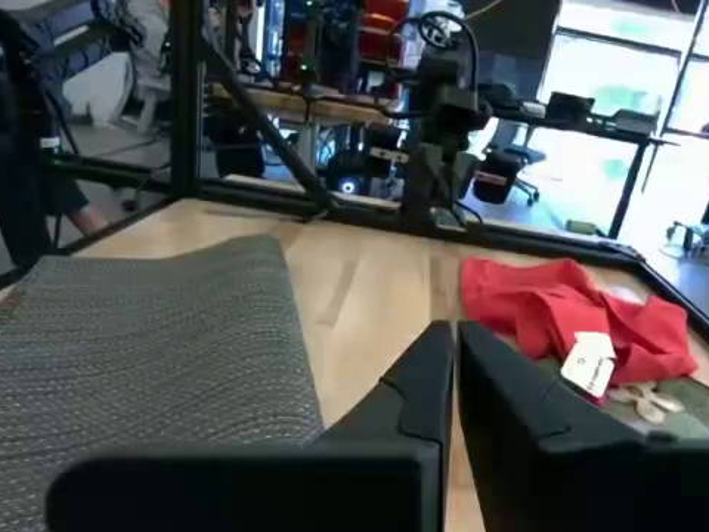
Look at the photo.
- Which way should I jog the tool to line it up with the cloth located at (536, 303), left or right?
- Right.
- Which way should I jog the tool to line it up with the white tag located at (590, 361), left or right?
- Right.
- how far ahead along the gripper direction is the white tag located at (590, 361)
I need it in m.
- Around 0.259 m.
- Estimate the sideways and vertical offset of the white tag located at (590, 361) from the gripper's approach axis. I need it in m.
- Right: 0.134 m, then down: 0.163 m.
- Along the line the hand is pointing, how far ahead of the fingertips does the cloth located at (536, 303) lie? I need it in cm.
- Around 33.4 cm.
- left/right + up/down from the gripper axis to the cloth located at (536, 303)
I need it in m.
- Right: 0.103 m, then down: 0.144 m.
